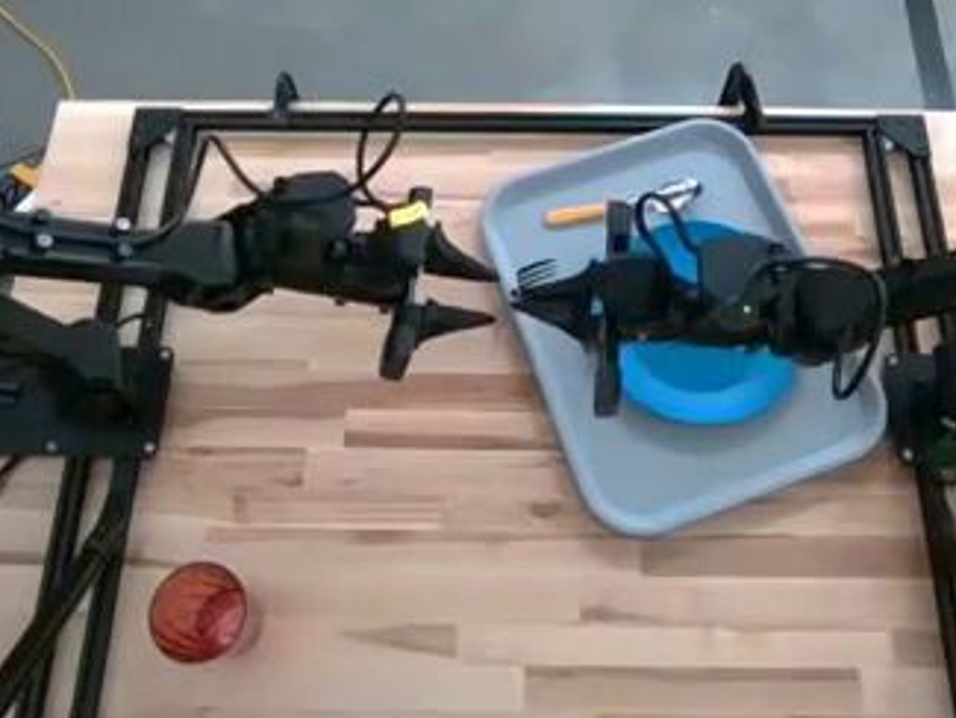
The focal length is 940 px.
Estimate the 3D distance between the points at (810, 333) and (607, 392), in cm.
17.3
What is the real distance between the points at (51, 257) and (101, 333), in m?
0.227
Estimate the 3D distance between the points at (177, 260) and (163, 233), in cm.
2.7
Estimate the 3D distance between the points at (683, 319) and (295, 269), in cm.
33.8
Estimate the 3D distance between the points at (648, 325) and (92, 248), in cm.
43.8
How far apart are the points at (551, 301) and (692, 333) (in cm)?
12.5
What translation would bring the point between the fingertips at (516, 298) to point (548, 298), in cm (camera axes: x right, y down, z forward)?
2.8, 0.0, -0.6
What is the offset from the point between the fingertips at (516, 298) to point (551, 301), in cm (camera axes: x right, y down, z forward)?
3.1, 0.3, 0.3
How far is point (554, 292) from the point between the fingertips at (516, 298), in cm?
3.5
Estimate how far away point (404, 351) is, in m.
0.805
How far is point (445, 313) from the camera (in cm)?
85.2
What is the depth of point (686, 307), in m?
0.777
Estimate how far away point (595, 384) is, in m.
0.758
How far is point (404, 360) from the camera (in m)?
0.805
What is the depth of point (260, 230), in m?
0.804
